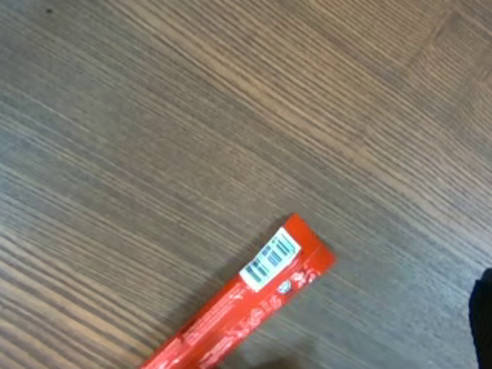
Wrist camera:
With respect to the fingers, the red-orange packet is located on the right.
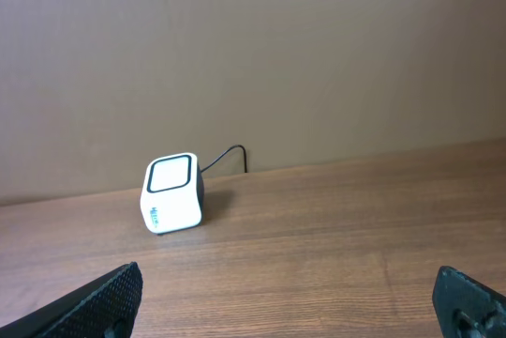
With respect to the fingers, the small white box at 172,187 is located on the left.
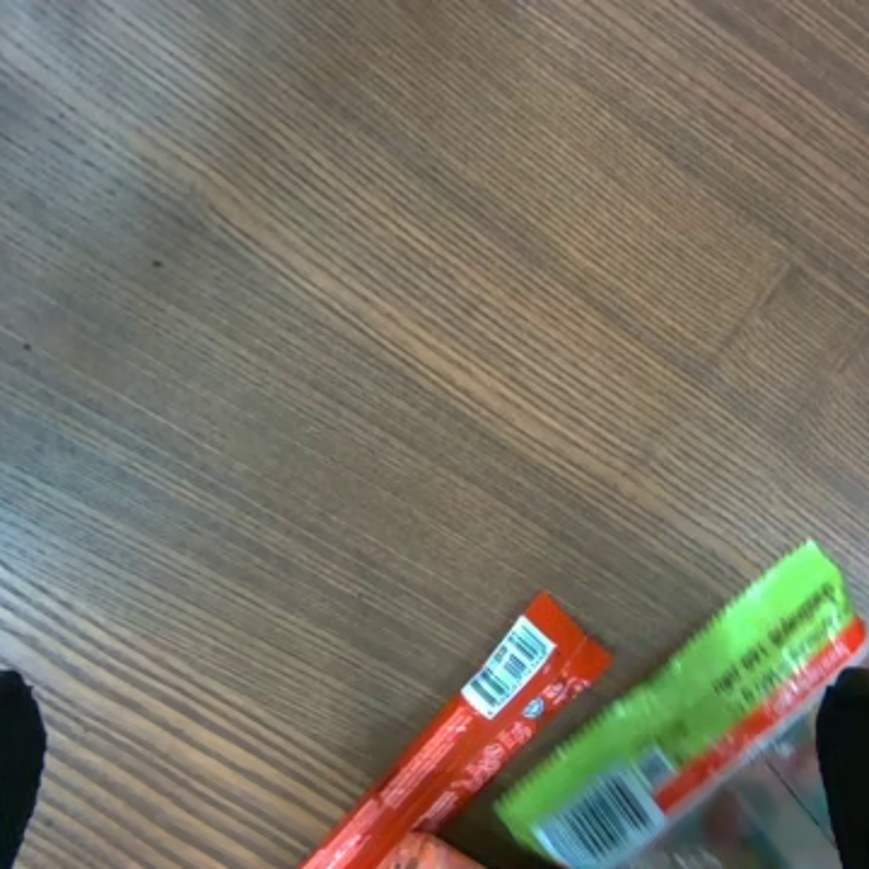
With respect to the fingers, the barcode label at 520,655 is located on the right.
